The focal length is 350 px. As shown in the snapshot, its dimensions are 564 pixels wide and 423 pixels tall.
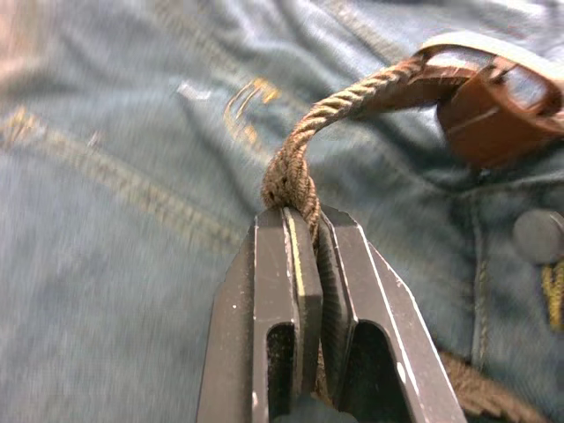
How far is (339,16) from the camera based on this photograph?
188mm

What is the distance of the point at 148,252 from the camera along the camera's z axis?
123mm

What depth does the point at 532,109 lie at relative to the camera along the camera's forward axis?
0.308ft

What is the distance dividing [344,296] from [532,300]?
67 millimetres

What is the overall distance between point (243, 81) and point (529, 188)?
121 millimetres

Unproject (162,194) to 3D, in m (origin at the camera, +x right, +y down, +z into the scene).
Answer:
(-0.045, -0.006, 0.134)

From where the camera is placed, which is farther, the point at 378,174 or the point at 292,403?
the point at 378,174

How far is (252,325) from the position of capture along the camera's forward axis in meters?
0.06

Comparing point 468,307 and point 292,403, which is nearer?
point 292,403

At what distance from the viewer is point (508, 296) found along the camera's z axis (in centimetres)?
9.7

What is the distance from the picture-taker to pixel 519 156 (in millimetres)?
102

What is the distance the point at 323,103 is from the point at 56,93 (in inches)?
5.48

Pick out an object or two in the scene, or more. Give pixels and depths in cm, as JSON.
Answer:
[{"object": "dark-brown braided belt", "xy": [352, 96], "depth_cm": 8.7}]

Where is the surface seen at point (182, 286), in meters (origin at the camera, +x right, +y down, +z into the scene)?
(-0.032, 0.026, 0.117)

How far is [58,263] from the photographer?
0.12 m

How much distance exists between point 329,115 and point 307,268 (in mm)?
40

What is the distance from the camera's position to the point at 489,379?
0.09 metres

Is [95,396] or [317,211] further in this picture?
[95,396]
